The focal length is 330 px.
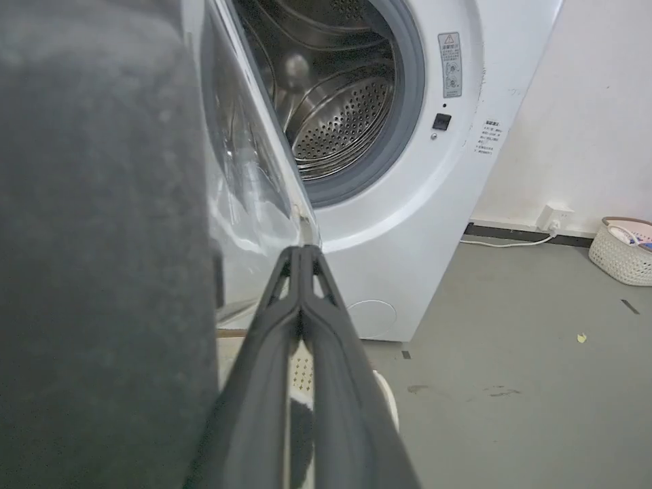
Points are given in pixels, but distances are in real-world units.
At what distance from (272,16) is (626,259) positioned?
4.249ft

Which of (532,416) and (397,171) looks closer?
(397,171)

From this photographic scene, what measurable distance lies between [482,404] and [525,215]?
31.24 inches

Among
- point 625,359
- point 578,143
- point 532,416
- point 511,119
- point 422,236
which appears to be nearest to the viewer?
point 511,119

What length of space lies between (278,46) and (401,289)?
22.95 inches

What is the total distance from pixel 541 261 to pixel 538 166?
1.060 ft

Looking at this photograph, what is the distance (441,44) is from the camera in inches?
16.52

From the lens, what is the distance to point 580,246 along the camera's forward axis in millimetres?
1292

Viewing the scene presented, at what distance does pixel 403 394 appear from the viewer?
0.66 metres

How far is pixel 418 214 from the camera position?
53.8cm

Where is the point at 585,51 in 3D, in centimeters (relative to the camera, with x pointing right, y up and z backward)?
(72.2, 53.9, -90.8)

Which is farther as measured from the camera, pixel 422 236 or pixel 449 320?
pixel 449 320

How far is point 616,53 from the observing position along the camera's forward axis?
0.92 m

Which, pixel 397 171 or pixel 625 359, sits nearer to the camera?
pixel 397 171

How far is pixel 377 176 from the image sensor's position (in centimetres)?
51.7

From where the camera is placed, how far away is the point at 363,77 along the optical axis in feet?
2.54

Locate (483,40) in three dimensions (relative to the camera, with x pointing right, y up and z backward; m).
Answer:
(0.194, 0.252, -0.405)

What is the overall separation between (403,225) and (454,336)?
403 millimetres

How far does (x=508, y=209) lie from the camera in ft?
3.90

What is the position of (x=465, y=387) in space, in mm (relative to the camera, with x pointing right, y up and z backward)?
(283, -293, -694)

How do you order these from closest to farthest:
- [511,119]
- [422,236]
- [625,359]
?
[511,119]
[422,236]
[625,359]

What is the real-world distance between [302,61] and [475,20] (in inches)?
17.36

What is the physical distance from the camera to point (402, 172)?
0.52 metres
